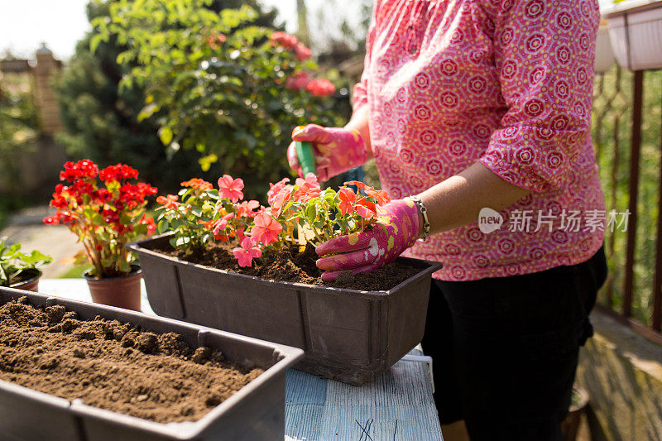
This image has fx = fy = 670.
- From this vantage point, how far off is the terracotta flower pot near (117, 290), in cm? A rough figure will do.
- Approx. 122 cm
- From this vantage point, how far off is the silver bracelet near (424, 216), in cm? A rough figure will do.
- Approx. 104 cm
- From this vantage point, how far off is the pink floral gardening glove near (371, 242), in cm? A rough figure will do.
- Approx. 97 cm
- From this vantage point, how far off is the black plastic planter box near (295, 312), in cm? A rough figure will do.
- Approx. 97 cm
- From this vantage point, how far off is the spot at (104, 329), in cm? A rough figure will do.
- Approx. 90 cm
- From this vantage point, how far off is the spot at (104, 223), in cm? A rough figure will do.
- Approx. 122 cm
